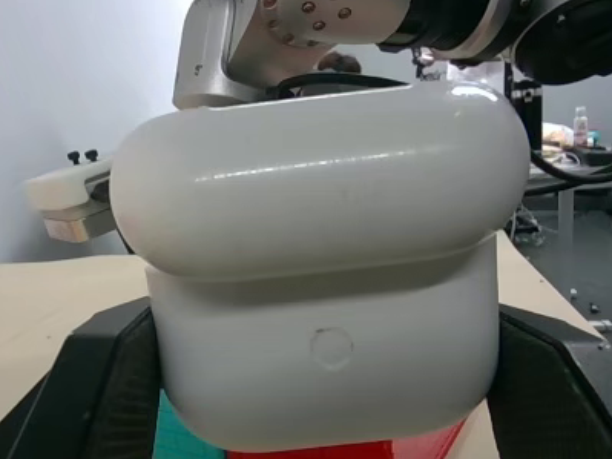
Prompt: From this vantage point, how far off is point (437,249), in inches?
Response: About 3.1 in from the camera.

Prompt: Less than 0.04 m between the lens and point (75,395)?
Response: no

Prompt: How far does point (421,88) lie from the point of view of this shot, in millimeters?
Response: I'd estimate 83 mm.

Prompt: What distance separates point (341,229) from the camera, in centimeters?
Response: I'd say 7.5 cm.

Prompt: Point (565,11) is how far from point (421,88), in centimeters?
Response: About 21.9 cm apart.

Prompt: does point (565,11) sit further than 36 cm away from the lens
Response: no

